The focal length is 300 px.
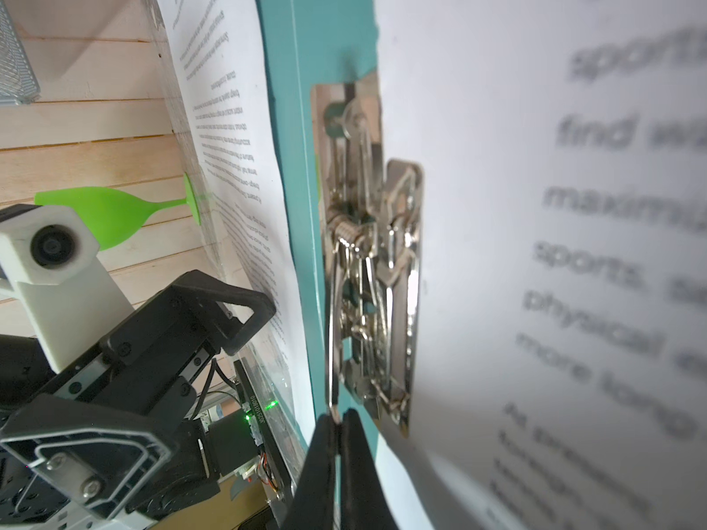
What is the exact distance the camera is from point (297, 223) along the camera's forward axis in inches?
4.43

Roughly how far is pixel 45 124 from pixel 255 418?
1.574ft

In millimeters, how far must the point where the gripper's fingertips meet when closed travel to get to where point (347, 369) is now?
19

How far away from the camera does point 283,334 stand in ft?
0.592

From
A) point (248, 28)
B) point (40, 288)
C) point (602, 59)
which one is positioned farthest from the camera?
point (40, 288)

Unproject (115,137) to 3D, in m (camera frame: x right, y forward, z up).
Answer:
(-0.368, 0.426, 0.185)

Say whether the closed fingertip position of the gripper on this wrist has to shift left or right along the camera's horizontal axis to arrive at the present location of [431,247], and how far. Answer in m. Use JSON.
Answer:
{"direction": "right", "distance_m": 0.022}

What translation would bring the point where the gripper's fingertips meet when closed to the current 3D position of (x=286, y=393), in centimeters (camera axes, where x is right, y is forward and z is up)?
(-4.2, 12.1, -3.9)

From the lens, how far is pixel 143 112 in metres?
0.434

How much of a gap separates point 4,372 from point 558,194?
0.956 feet

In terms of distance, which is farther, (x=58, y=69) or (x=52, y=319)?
(x=58, y=69)

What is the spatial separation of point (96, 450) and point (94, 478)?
0.014m

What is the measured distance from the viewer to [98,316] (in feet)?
0.573

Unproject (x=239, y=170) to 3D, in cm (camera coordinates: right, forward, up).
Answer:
(-6.5, 16.1, 5.0)

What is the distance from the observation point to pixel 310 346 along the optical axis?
0.458 feet

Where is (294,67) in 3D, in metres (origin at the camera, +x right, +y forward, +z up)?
(-0.016, 0.075, 0.048)

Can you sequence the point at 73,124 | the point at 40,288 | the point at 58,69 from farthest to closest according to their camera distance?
the point at 73,124 → the point at 58,69 → the point at 40,288

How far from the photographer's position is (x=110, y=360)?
6.77 inches

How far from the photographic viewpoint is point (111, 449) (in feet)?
0.453

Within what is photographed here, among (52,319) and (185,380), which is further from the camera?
(185,380)

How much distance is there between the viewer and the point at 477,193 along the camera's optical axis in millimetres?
43

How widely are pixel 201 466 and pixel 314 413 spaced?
27.2 cm

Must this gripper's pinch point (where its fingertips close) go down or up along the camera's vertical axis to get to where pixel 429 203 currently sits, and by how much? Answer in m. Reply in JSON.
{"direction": "up", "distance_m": 0.059}

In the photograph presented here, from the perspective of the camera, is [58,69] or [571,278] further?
[58,69]

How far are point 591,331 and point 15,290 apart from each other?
0.226m

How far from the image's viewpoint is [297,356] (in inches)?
6.55

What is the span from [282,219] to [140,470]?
13.1cm
